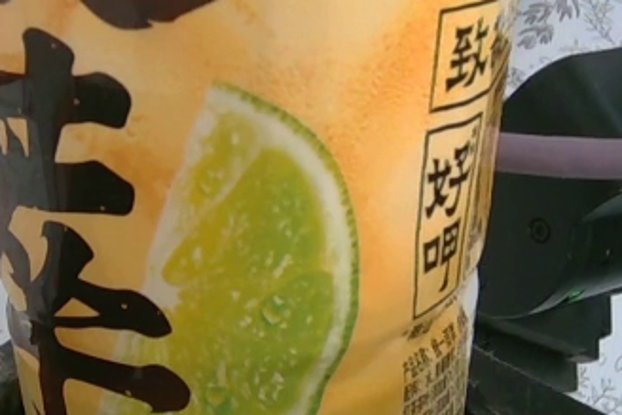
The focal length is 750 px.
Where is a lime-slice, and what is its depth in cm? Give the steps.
Position in the image: (255, 251)
Opposite edges: (150, 265), (351, 328)
Span in the image = sqrt((351 - 150)**2 + (328 - 265)**2) = 211 px
True span ~ 2.2 cm
Distance from the camera = focal length * true span / span in the image = 750 * 2.2 / 211 = 7.8 cm
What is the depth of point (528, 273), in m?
0.19
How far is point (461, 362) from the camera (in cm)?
9.2
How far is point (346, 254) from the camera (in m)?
0.07
